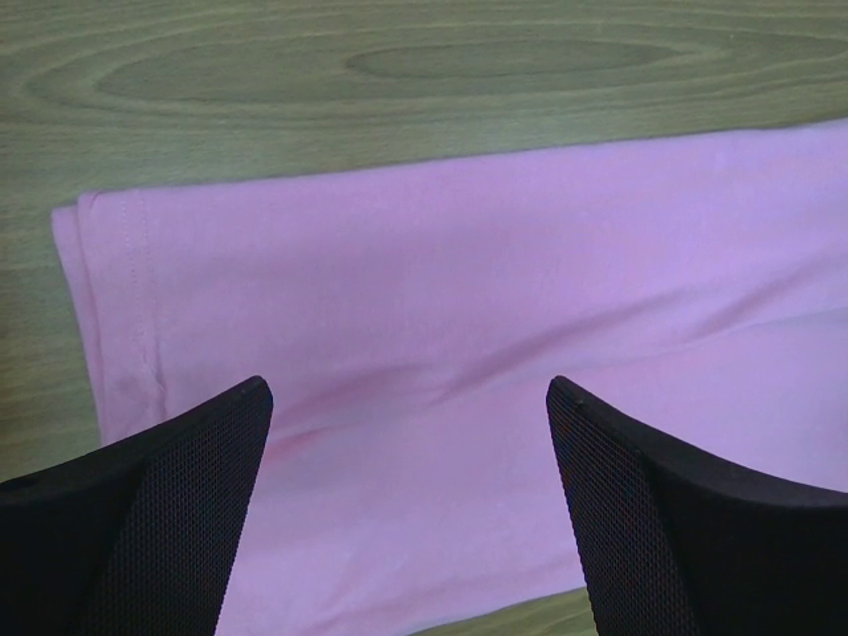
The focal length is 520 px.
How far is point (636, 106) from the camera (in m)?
0.245
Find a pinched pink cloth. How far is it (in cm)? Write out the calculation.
Pixel: (407, 304)
Edges: (449, 160), (492, 609)
Apparent size = sqrt((492 - 449)**2 + (609 - 160)**2) = 451 px
Actual size ~ 21.8 cm
Distance = focal length * actual size / apparent size = 520 * 21.8 / 451 = 25.1 cm
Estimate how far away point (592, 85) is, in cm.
23.9
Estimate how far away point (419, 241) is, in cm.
22.8
